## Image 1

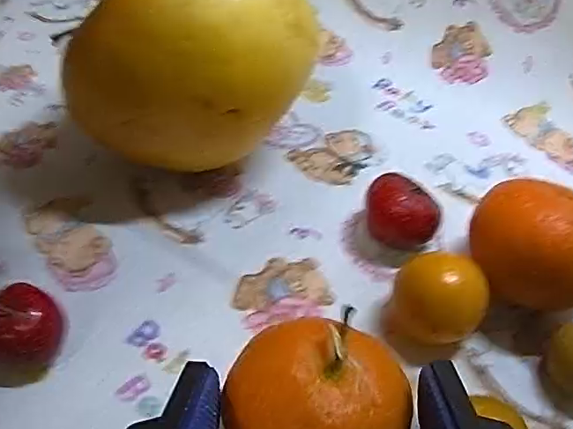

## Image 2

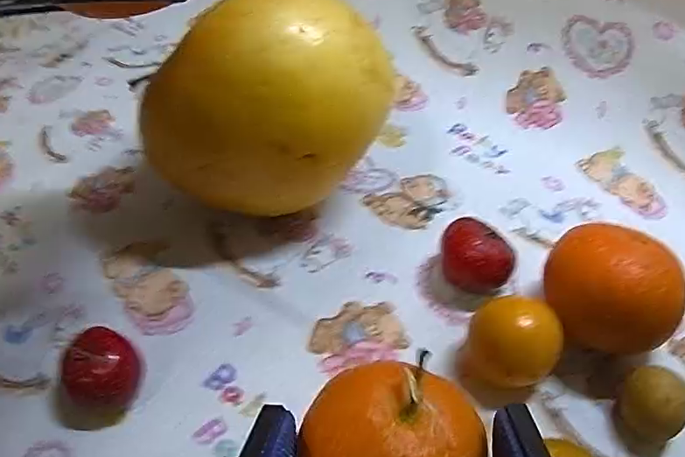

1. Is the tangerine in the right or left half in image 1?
right
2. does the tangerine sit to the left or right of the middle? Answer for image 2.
right
